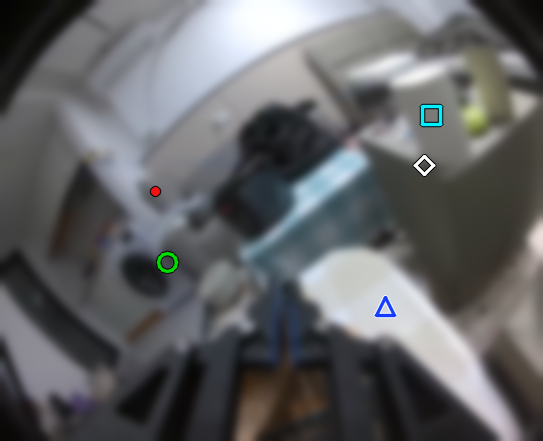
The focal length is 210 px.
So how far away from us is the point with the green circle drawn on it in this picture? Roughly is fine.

Somewhere near 164 centimeters.

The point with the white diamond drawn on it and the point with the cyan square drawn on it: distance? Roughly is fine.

approx 9 centimeters

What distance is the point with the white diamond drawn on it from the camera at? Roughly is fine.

Its depth is about 25 centimeters.

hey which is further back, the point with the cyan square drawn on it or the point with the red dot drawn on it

The point with the red dot drawn on it is more distant.

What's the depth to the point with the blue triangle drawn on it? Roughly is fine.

21 centimeters from the camera.

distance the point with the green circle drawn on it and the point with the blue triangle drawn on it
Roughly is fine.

Around 183 centimeters.

